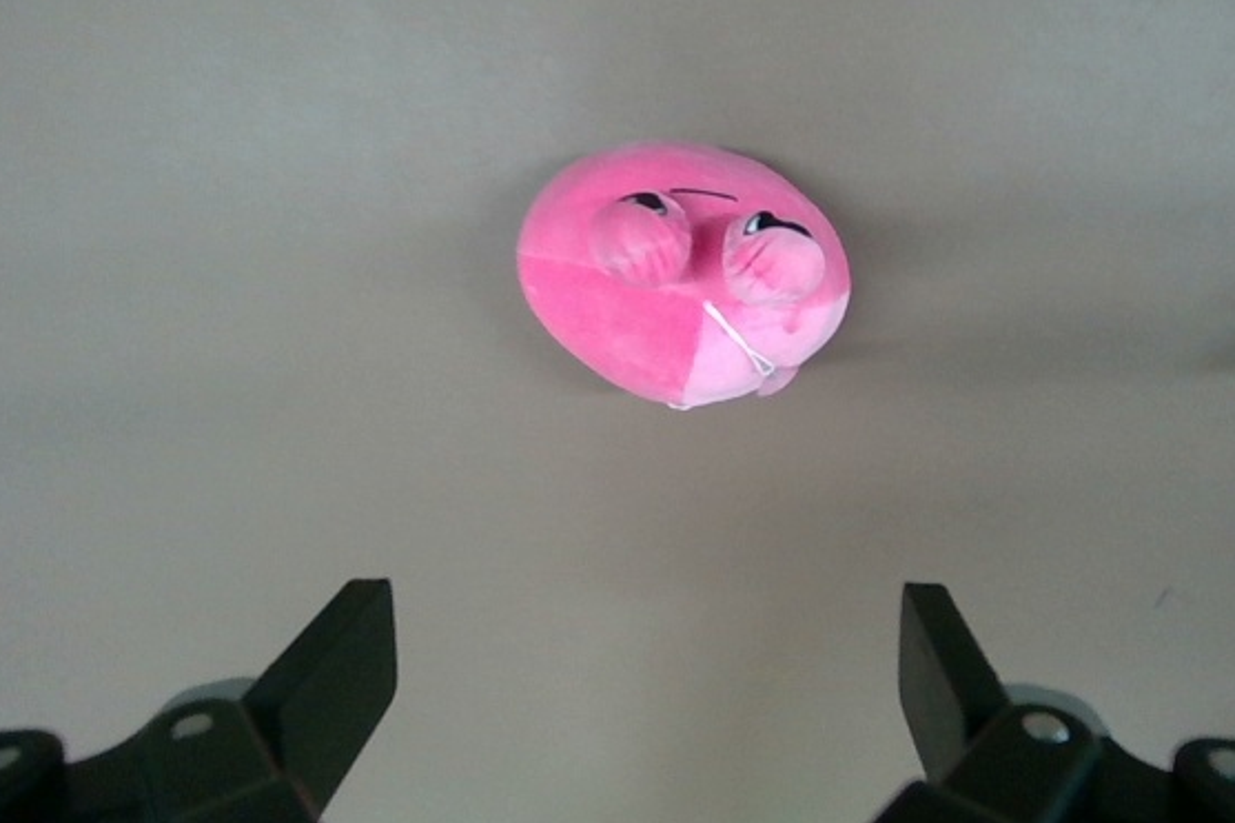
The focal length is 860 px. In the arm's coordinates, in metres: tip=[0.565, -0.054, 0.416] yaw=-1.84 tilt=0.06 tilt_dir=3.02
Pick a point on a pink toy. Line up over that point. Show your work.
Pink toy: pixel (677, 265)
Going straight down, the gripper lands at: (676, 348)
Offset right in the picture ≈ 0.002 m
Offset up in the picture ≈ 0.049 m
Picture right, in the arm's axes = (cos(yaw), sin(yaw)) = (cos(-1.84), sin(-1.84)) = (-0.266, -0.964)
Picture up, in the arm's axes = (-sin(yaw), cos(yaw)) = (0.964, -0.266)
Move = offset right × picture right + offset up × picture up = 0.002 × (-0.266, -0.964) + 0.049 × (0.964, -0.266) = (0.047, -0.015) m
Goal = tip + move = (0.565, -0.054) + (0.047, -0.015) = (0.612, -0.069) m
Distance to move = √(0.047² + (-0.015)²) = 0.049 m
Lined up to begin with (within 0.02 m)? 0.049 ≥ 0.02, so no
